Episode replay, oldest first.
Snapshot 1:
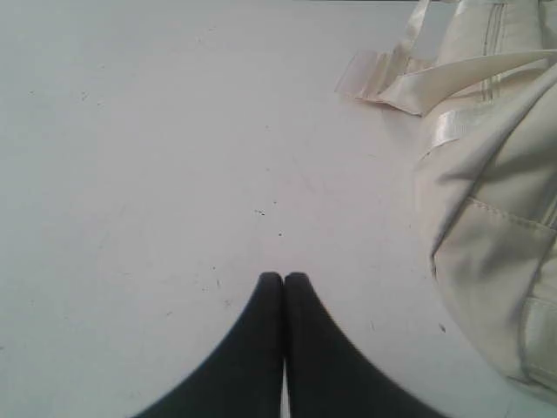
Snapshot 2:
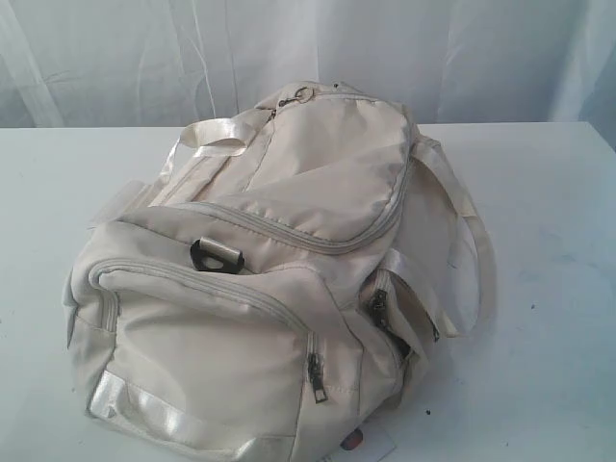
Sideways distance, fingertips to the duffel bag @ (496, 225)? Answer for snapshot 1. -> I'd say 11.3 centimeters to the right.
